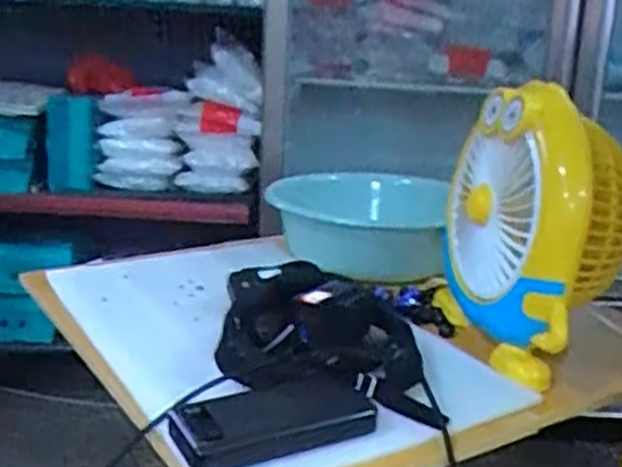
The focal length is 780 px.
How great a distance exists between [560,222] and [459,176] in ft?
0.543

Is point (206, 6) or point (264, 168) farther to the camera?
point (264, 168)

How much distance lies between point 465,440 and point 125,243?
1157 mm

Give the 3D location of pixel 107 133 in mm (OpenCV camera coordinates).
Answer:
(-392, -193, 1486)

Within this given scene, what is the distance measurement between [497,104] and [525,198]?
99mm

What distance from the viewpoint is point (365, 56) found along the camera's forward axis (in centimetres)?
161.0

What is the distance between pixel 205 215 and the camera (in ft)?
5.421

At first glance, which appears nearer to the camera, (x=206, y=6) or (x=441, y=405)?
(x=441, y=405)

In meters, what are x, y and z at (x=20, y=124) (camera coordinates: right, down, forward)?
(-0.537, -0.202, 1.428)

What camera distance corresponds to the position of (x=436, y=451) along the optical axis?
0.624m

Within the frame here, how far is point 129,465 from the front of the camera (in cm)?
145.1

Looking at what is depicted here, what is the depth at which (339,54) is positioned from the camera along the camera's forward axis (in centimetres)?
153.4

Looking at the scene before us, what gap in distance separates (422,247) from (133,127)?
2.385 ft

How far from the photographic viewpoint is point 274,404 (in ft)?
2.020

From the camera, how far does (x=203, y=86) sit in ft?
5.029

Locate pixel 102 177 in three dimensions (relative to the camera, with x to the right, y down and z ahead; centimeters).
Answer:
(-42.7, -11.5, 158.5)

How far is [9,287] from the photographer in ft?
5.259

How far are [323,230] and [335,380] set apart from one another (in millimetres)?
348

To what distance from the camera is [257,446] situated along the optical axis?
23.49 inches

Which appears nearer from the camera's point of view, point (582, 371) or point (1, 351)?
point (582, 371)

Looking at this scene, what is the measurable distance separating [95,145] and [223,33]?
13.05 inches

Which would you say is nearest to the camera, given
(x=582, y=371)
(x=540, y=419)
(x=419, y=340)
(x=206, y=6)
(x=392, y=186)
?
(x=540, y=419)

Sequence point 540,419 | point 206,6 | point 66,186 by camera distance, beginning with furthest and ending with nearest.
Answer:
point 66,186, point 206,6, point 540,419
